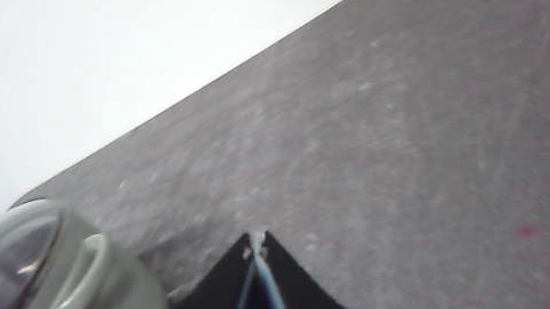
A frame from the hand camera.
**Question:** If you were moving the pot handle @ 77,295 instead, would you move it left or right, as the camera sees it, to put it dead centre?
**Answer:** right

**Question:** To separate the pot handle @ 77,295 from the gripper, is it good advice to move the pot handle @ 77,295 toward the camera image's right?
**Answer:** no

